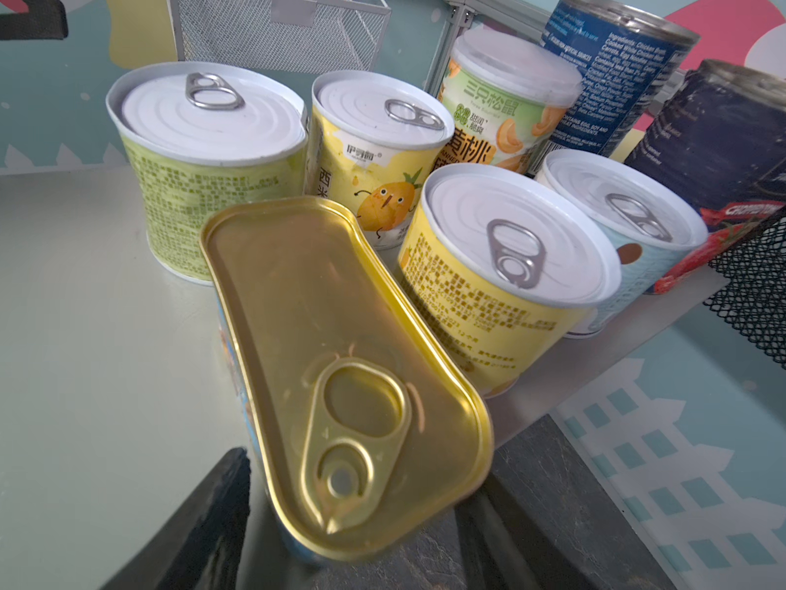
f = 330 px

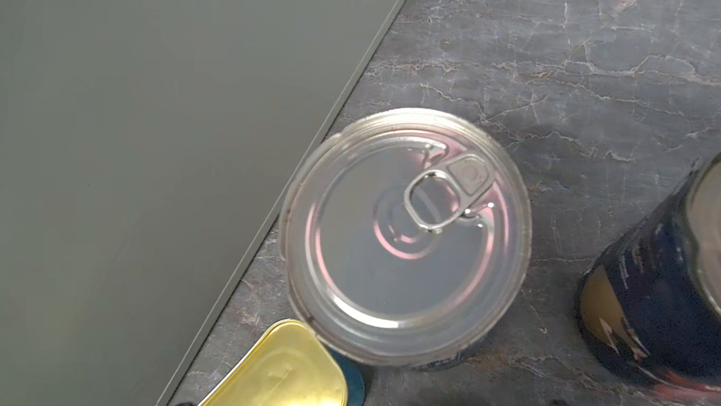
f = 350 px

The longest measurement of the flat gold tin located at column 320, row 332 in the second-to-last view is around 9.9 centimetres.
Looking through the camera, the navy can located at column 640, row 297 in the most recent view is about 12.9 centimetres away.
